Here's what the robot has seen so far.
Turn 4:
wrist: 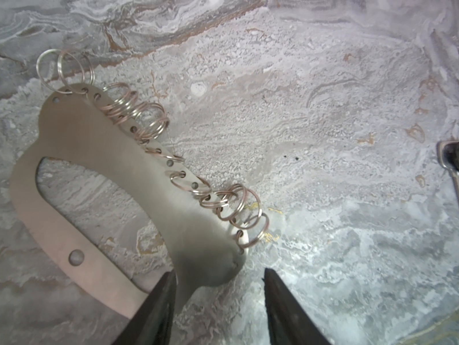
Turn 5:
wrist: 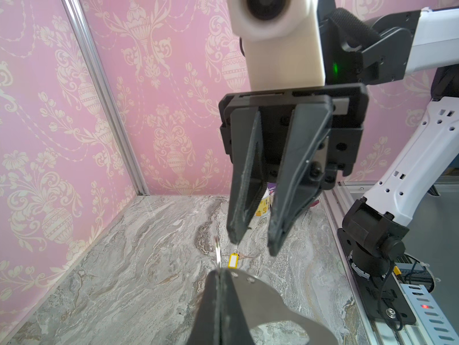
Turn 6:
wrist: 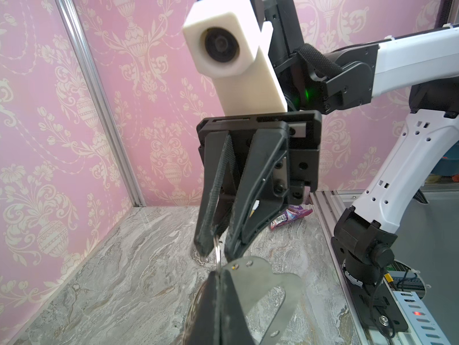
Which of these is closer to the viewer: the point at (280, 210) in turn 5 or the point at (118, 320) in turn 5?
The point at (280, 210) in turn 5
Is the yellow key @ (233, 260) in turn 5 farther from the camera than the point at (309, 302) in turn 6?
Yes
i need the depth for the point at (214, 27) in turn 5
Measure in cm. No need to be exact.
54 centimetres
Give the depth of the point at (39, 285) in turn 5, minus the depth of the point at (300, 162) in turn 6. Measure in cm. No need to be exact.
33 centimetres
